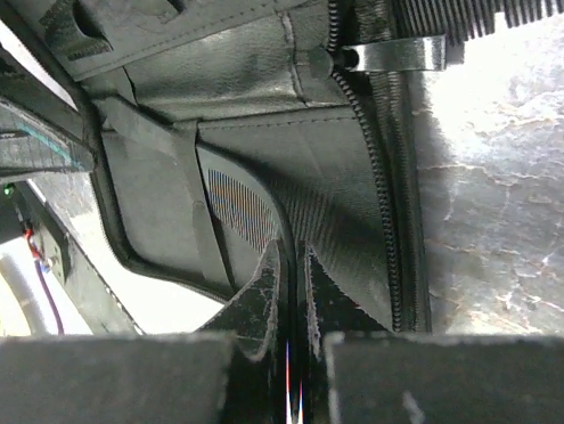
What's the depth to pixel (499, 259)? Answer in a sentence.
It's roughly 0.121 m from the lens.
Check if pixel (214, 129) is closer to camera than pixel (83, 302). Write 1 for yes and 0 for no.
1
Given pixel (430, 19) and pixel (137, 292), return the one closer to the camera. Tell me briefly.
Pixel (430, 19).
